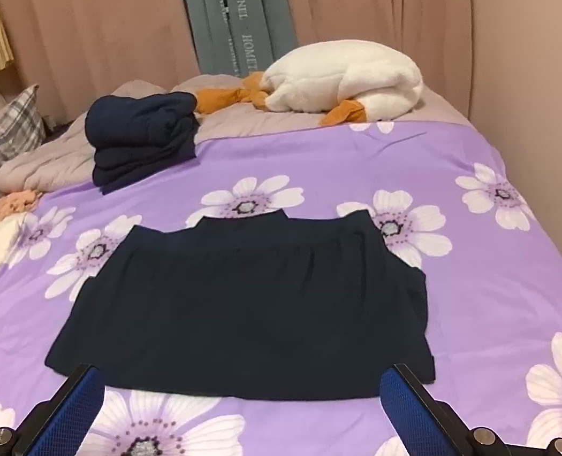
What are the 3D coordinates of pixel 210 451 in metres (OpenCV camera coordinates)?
(-0.073, 0.244, 0.293)

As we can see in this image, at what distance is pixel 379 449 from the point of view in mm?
279

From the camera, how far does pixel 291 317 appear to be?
1.389 ft

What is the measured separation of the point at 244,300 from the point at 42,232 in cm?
64.3

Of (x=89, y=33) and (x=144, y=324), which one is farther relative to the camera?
(x=89, y=33)

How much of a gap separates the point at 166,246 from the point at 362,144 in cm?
54.2

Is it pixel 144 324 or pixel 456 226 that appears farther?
pixel 456 226

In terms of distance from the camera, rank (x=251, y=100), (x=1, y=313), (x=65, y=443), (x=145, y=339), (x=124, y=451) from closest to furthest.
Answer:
(x=65, y=443)
(x=124, y=451)
(x=145, y=339)
(x=1, y=313)
(x=251, y=100)

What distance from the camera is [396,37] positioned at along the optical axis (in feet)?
4.12

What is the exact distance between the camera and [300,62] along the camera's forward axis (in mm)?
876

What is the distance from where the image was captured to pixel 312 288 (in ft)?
1.50

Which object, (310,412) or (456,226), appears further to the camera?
(456,226)

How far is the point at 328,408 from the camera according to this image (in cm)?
32.7

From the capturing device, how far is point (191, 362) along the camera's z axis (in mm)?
376

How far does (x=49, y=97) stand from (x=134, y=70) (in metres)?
0.51

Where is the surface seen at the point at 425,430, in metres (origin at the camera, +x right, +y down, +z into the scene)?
(0.043, 0.055, 0.074)

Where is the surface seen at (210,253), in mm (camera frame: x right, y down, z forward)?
(-117, 41, 536)

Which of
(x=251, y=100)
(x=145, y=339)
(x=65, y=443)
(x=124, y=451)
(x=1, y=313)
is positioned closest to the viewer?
(x=65, y=443)

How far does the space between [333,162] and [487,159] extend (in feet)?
1.35

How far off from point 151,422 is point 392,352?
0.30 m

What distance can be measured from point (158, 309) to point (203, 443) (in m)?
0.22

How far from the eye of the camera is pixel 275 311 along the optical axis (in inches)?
17.08

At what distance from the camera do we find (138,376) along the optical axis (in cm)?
36.2
